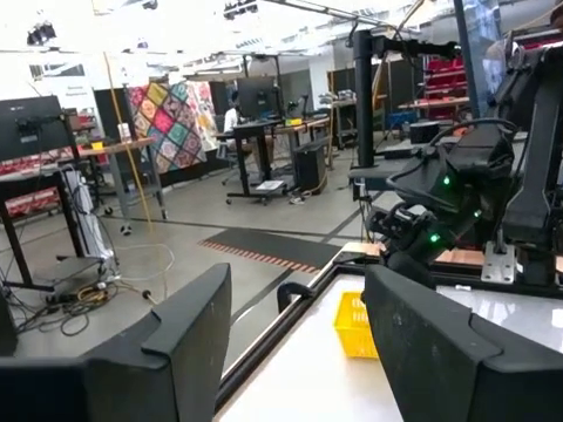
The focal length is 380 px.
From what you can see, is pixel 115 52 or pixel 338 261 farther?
pixel 115 52

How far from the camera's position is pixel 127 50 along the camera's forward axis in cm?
500.0

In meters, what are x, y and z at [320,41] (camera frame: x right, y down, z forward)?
(0.560, -2.436, 5.494)

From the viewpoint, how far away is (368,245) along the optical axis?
0.953 meters

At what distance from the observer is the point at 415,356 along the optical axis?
0.258 ft

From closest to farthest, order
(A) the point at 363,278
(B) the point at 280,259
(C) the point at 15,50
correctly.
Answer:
(A) the point at 363,278, (B) the point at 280,259, (C) the point at 15,50

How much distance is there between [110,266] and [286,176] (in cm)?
241.8

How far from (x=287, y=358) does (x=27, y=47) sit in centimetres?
526.3

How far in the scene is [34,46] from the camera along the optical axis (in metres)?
4.387

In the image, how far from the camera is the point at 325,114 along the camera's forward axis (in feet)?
17.379

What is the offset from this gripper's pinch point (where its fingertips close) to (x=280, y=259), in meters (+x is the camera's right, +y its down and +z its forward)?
(-0.013, 0.355, 2.816)

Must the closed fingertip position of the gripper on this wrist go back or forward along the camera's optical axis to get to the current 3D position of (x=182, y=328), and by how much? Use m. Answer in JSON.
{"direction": "back", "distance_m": 0.044}

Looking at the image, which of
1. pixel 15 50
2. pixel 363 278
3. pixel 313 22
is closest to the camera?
pixel 363 278

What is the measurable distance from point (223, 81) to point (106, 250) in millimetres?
3637

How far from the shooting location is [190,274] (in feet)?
9.495

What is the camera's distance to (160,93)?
18.526 feet

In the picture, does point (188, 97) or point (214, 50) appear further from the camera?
point (188, 97)

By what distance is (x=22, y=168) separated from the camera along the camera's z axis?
2784 mm

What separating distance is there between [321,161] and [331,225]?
1.318 meters

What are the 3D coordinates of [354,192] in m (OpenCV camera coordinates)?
(0.235, -0.058, 1.239)

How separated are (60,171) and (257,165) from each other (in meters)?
2.718

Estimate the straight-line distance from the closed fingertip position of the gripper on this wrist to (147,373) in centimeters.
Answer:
6.7

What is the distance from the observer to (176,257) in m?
3.274

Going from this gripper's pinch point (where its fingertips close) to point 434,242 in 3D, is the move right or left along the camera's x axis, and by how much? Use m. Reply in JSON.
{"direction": "right", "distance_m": 0.196}

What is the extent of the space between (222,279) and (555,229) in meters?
0.686

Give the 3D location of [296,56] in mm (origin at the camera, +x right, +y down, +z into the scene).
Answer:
(208, -2237, 5534)

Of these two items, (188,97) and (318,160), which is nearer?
(318,160)
